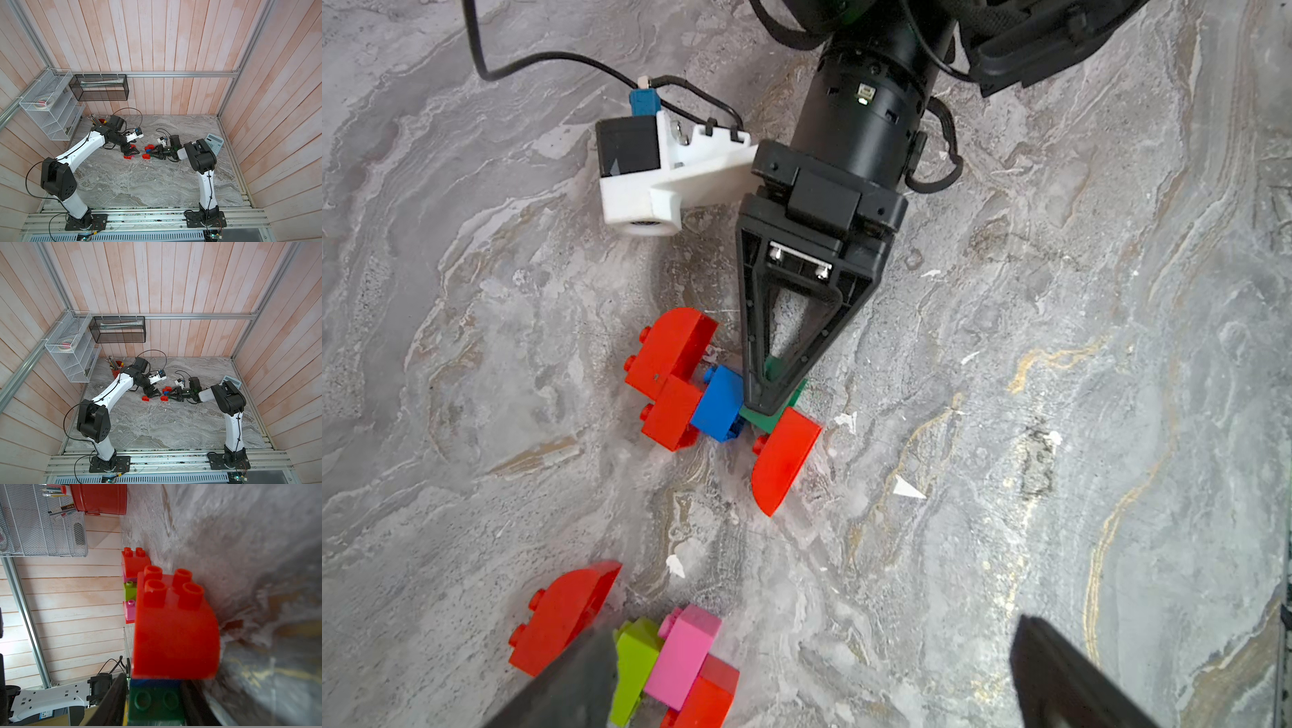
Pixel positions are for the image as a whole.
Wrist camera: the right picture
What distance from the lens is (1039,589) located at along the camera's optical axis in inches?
9.82

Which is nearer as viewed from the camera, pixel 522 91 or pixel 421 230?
pixel 421 230

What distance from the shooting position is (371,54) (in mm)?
313

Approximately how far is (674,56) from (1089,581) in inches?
15.76

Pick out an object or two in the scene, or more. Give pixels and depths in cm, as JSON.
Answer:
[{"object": "lime green brick", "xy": [635, 660], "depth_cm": 20.7}, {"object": "blue brick", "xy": [722, 402], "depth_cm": 22.9}, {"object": "pink brick", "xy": [684, 646], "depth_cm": 20.9}, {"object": "curved red brick", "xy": [784, 455], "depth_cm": 22.6}]

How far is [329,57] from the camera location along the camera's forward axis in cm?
31.1

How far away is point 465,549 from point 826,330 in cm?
21.8

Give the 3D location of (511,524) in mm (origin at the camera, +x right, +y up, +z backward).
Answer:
(-157, -80, -248)

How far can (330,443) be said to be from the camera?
0.836 ft

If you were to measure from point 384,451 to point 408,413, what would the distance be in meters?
0.022

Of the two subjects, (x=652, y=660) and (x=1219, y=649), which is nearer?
(x=652, y=660)

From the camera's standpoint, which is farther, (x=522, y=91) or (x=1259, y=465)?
(x=522, y=91)

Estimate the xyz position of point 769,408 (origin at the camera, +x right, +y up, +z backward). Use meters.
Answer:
(-0.018, -0.021, -0.226)

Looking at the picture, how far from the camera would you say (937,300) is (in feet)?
0.943

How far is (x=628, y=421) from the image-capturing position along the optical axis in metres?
0.263

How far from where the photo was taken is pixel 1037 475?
0.866 feet

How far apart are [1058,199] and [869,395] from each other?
0.593 feet

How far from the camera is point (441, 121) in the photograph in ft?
0.996
